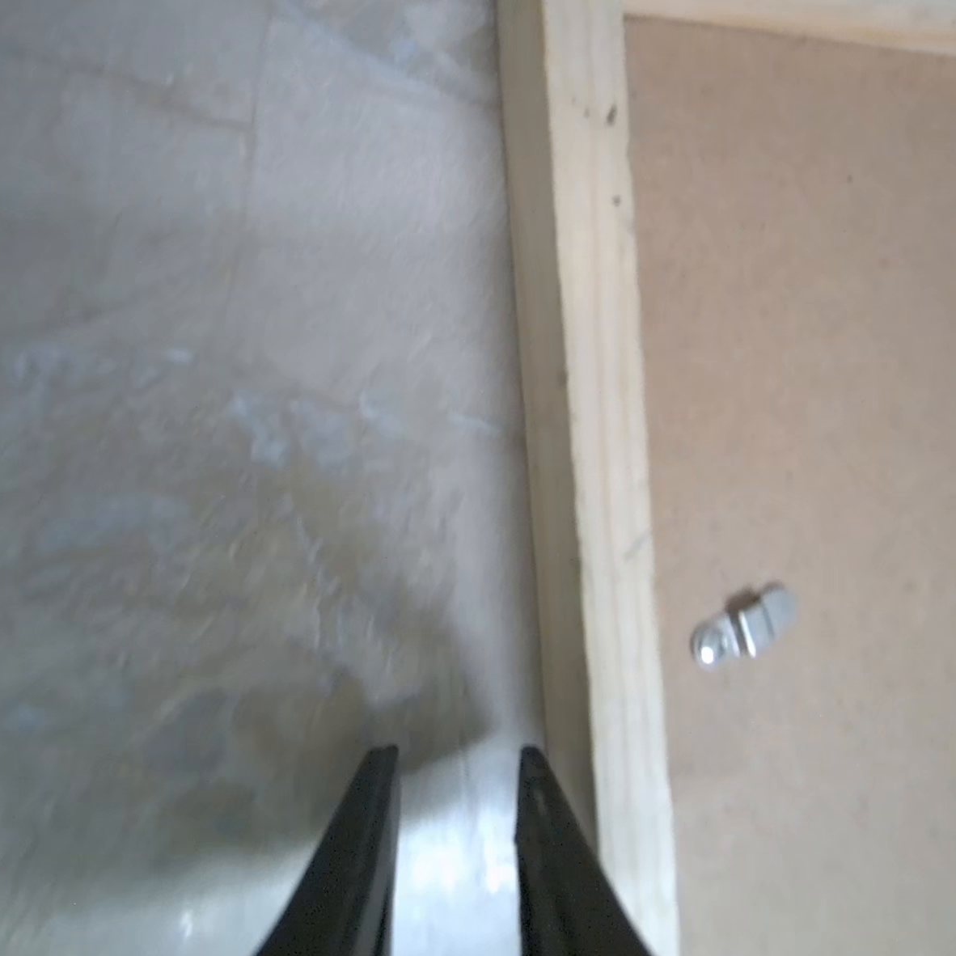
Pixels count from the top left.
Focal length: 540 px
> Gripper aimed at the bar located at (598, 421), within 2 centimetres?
No
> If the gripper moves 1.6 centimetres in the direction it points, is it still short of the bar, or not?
Yes
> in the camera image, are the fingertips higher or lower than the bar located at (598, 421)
Lower
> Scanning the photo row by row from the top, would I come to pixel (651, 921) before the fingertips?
No
